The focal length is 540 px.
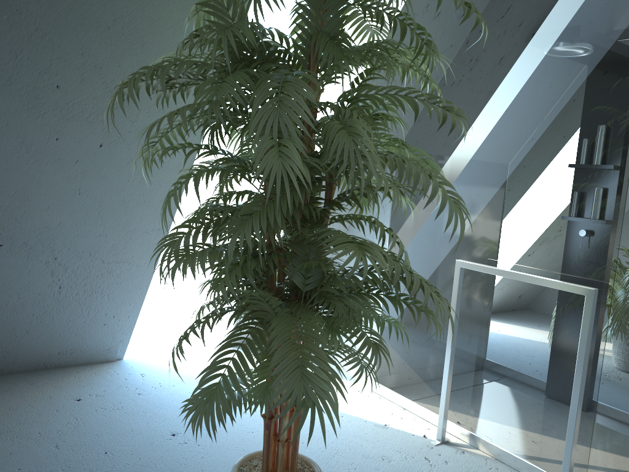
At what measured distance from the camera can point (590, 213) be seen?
209cm

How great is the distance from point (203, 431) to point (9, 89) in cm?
160

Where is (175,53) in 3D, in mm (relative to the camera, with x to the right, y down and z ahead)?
(-395, -521, 1554)

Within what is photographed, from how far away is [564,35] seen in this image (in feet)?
7.15

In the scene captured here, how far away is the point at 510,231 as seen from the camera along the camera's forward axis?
238 centimetres

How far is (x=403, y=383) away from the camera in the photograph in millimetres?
2899

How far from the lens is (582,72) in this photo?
6.95 feet

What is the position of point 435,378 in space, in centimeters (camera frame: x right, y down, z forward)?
(60, 71, 272)

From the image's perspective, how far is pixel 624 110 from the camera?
1.99 meters

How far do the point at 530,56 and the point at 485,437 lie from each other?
1.69m

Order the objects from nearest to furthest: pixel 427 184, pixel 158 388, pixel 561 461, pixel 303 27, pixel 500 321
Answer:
pixel 427 184 < pixel 303 27 < pixel 561 461 < pixel 500 321 < pixel 158 388

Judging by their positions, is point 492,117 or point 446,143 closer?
point 492,117

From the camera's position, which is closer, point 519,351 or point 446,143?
point 519,351

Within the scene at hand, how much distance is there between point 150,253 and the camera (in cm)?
272

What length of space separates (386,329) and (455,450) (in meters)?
0.74

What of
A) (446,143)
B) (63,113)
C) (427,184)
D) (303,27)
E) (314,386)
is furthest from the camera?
(446,143)

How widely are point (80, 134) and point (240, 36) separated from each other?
114 cm

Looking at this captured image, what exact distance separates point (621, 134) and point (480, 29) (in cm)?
86

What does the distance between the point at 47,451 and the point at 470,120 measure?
232 centimetres

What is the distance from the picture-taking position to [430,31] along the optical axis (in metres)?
2.46

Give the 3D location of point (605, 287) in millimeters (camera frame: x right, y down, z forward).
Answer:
(1093, 195, 2042)

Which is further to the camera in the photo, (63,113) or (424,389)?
(424,389)

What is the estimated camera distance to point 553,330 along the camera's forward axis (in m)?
2.21
